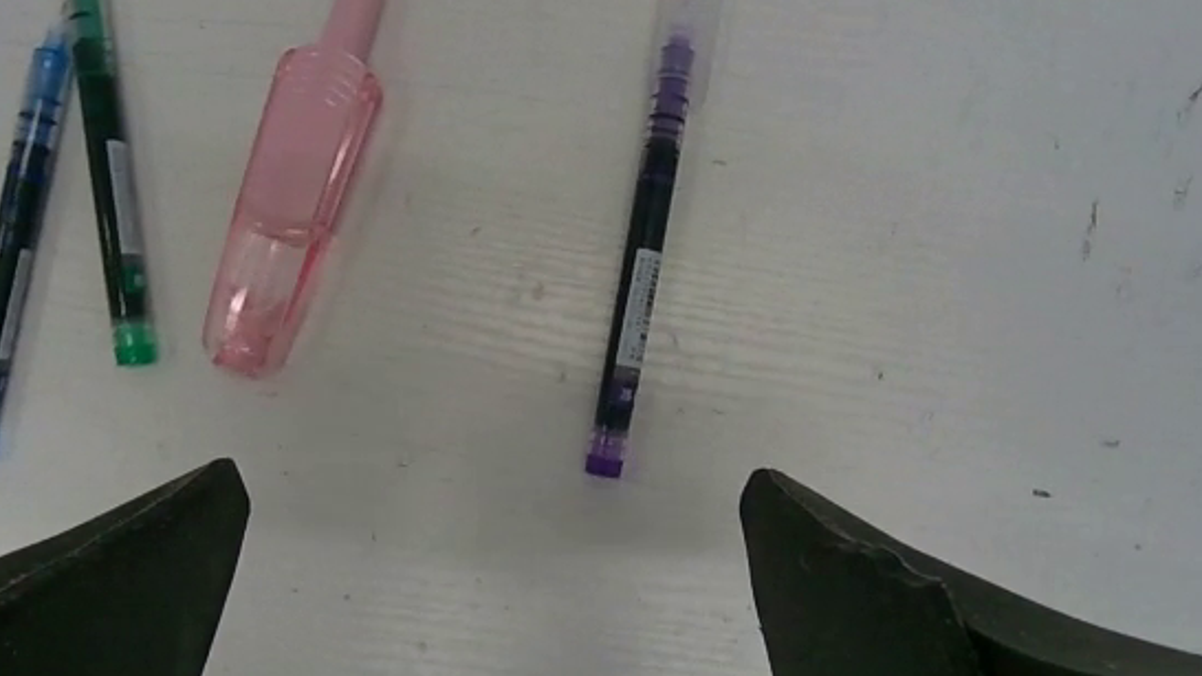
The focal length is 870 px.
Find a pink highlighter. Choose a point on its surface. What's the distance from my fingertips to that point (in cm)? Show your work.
Where the fingertips would meet: at (490, 490), depth ~ 14.9 cm
Pink highlighter: at (322, 104), depth ~ 21.5 cm
Ahead = object depth - fingertip depth = 21.5 - 14.9 = 6.6 cm
Right of the fingertips ~ -4.5 cm
Down from the fingertips ~ -8.9 cm
Total distance = sqrt(ahead**2 + right**2 + down**2) = sqrt(6.6**2 + (-4.5)**2 + (-8.9)**2) = 12.0 cm
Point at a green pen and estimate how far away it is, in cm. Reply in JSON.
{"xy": [93, 49], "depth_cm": 22.2}
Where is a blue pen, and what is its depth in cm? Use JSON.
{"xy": [49, 73], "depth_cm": 22.3}
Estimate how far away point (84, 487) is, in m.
0.231
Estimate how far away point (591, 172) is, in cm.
22.5
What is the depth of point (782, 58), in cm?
22.2
